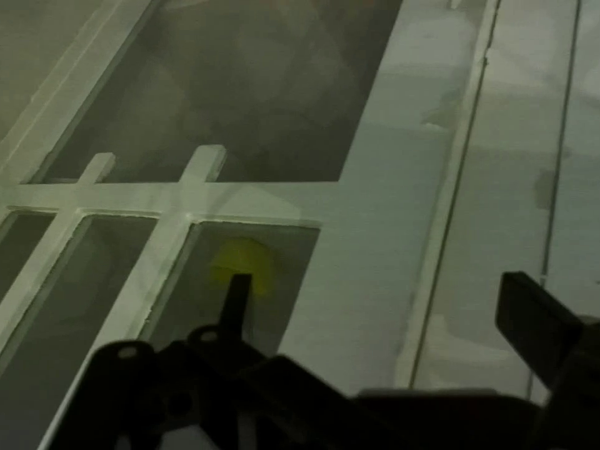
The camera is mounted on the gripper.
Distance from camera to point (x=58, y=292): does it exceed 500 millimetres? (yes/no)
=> No.
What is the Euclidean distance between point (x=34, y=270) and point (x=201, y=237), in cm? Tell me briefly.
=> As the crow flies, point (x=34, y=270) to point (x=201, y=237) is 15.6 centimetres.
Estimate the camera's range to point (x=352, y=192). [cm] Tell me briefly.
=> Point (x=352, y=192) is at a depth of 24.8 centimetres.
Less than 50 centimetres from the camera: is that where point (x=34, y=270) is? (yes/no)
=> Yes.
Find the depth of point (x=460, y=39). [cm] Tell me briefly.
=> Measured from the camera, point (x=460, y=39) is 27.9 centimetres away.
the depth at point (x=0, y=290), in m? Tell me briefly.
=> The estimated depth of point (x=0, y=290) from the camera is 0.384 metres.
